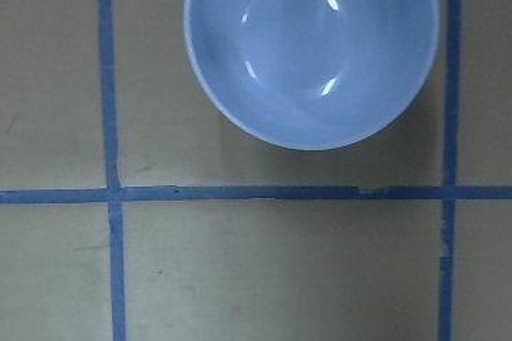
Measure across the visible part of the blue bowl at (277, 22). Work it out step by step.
Actual span ~ 15.2 cm
Endpoints: (184, 22), (438, 22)
Span in the image = 438 - 184 = 254 px
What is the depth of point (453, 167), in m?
0.466
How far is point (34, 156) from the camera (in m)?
0.465
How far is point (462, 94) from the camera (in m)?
0.459
